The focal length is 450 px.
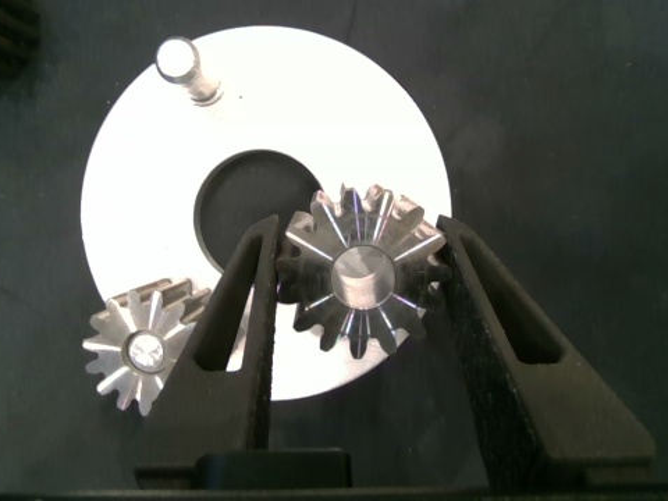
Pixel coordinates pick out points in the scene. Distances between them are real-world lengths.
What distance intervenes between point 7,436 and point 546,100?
25.1 centimetres

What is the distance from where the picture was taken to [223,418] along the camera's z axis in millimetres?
67

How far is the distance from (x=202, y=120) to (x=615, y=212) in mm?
154

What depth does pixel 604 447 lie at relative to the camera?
0.064 metres

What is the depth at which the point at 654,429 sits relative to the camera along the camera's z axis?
17.5 cm

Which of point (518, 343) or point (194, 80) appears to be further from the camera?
point (194, 80)

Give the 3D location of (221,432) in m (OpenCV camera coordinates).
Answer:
(-0.017, 0.027, 0.066)

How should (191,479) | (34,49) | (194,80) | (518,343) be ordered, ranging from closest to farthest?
1. (191,479)
2. (518,343)
3. (194,80)
4. (34,49)

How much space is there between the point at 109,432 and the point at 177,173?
0.111 metres

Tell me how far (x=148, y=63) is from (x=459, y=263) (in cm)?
13.9

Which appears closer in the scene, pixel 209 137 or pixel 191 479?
pixel 191 479

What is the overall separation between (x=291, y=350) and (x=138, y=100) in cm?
10.6

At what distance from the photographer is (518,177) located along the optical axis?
16.8cm

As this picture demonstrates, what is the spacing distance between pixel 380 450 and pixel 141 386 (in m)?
0.095

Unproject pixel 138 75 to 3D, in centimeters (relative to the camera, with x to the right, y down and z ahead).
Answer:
(-7.4, -6.6, 16.8)

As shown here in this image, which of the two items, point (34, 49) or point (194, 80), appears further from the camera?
point (34, 49)

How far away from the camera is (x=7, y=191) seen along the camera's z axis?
173mm

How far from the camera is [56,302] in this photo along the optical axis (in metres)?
0.177

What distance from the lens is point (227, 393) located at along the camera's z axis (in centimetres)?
7.1

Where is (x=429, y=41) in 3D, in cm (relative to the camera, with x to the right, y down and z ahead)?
(3.4, -7.6, 16.4)

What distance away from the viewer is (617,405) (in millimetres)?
70

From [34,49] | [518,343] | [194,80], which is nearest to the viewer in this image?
[518,343]

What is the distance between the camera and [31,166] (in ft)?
0.565
